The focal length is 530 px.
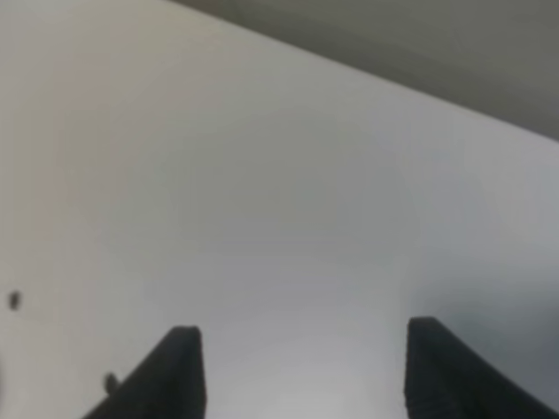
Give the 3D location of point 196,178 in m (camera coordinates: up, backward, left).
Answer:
(0.017, -0.293, 0.046)

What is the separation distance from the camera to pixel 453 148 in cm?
24.5

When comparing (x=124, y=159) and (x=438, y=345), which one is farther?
(x=124, y=159)

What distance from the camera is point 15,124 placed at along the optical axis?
35.8cm

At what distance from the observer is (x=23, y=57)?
0.372 m

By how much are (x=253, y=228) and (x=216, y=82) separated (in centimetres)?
9.4

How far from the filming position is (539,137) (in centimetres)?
23.3

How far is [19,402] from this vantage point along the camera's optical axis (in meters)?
0.292

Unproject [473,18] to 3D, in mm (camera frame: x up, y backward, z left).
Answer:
(92, -259, -93)

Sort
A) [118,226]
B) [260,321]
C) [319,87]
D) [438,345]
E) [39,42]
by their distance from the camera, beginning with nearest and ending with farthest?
[438,345]
[260,321]
[319,87]
[118,226]
[39,42]

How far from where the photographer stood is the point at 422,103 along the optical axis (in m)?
0.258

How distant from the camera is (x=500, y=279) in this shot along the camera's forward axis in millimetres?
222

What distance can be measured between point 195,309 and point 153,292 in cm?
2.7

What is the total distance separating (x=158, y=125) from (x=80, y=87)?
0.074 metres

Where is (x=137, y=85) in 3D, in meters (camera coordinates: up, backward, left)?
(0.076, -0.331, 0.087)

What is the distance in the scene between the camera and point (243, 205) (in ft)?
0.909

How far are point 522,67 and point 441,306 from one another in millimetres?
117

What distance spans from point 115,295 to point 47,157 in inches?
4.36

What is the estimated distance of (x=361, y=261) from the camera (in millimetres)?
245

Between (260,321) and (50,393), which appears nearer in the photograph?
(260,321)

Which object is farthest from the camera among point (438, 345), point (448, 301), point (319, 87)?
point (319, 87)

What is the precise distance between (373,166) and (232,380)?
0.398 feet

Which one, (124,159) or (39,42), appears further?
(39,42)
